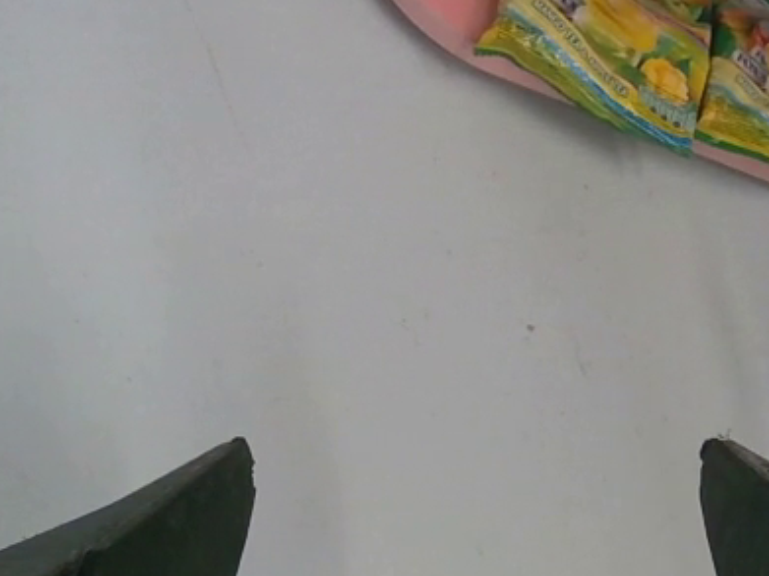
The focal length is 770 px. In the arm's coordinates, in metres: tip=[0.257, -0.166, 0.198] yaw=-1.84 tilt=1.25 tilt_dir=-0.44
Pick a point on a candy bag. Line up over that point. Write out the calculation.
Candy bag: at (604, 4)
Going straight down, the gripper lands at: (263, 543)
Gap right in the image ≈ 0.140 m
Gap up in the image ≈ 0.276 m
Image right, in the arm's axes = (cos(yaw), sin(yaw)) = (cos(-1.84), sin(-1.84)) = (-0.266, -0.964)
Image up, in the arm's axes = (-sin(yaw), cos(yaw)) = (0.964, -0.266)
Move = gap right × image right + gap up × image up = 0.140 × (-0.266, -0.964) + 0.276 × (0.964, -0.266) = (0.229, -0.208) m
New position = tip + move = (0.257, -0.166) + (0.229, -0.208) = (0.486, -0.374) m
Length of the move = √(0.229² + (-0.208)²) = 0.309 m
Lined up already (within 0.02 m)? 0.309 ≥ 0.02, so no
